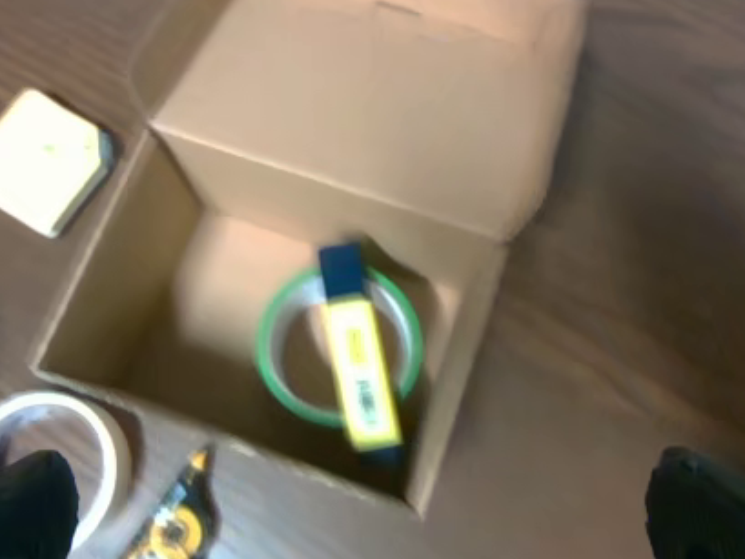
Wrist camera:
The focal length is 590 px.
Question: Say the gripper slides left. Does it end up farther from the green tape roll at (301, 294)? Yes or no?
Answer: no

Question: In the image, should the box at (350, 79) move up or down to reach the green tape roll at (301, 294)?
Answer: down

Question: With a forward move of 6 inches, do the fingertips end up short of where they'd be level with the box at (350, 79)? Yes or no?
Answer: yes

